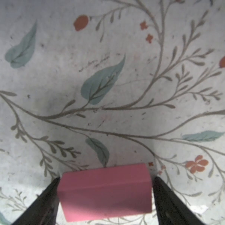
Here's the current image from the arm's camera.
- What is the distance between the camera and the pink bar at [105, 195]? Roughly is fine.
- Approx. 8 cm
